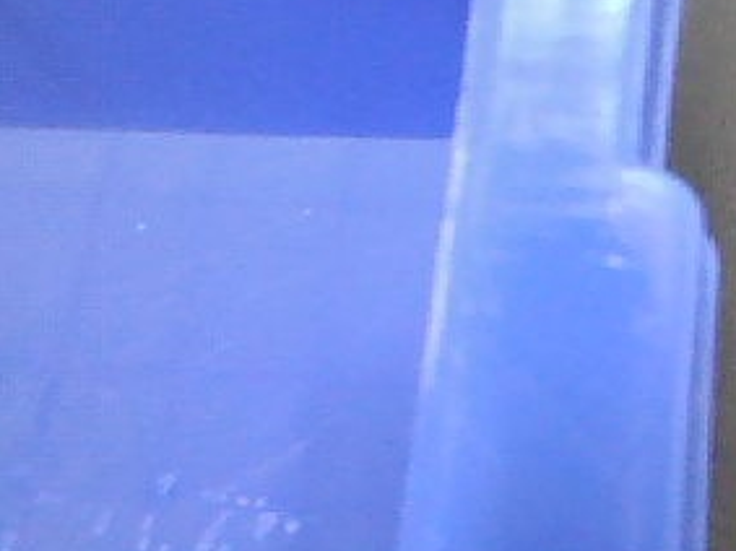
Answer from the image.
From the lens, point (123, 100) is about 30.9 cm away.
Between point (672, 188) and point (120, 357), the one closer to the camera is point (672, 188).
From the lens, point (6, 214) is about 32.1 cm away.
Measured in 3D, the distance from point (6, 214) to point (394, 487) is 11.9 cm.
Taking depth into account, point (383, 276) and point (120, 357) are 6.2 cm apart.
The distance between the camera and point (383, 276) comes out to 29.4 cm.
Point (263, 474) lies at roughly 28.1 cm from the camera.
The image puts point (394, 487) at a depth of 27.5 cm.
